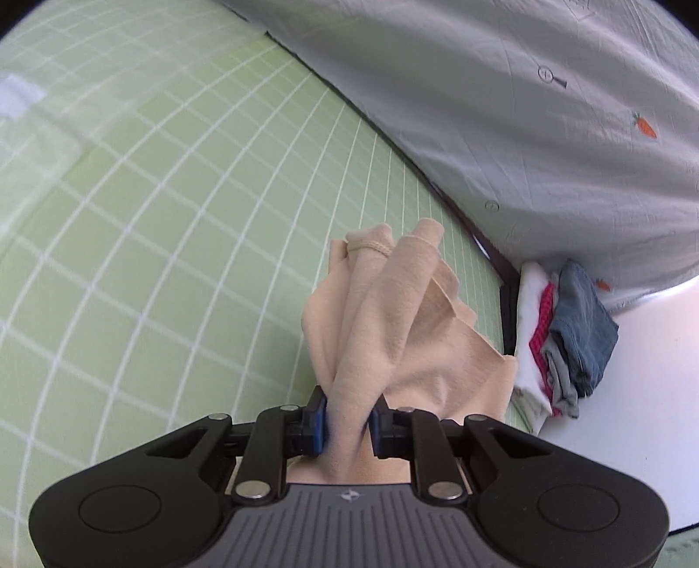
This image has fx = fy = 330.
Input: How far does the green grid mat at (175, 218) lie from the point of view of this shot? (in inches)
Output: about 7.7 in
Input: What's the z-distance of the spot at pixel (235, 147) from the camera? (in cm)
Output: about 25.3 cm
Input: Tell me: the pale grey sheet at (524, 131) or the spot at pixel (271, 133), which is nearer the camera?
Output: the spot at pixel (271, 133)
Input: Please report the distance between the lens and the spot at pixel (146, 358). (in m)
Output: about 0.159 m
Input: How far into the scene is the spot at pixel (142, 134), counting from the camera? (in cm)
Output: about 18.4 cm
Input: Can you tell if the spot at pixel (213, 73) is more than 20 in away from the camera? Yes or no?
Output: no
